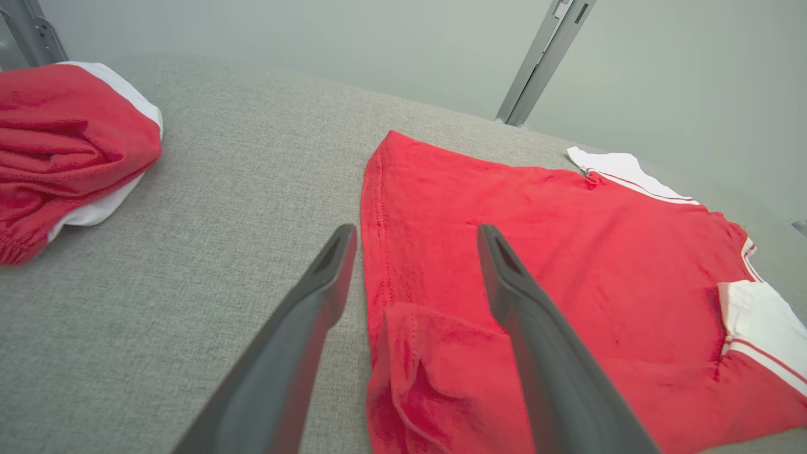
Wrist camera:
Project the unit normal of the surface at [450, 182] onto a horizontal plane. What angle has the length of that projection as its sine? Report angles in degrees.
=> 14 degrees
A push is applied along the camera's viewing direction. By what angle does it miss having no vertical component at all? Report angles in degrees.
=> 50 degrees
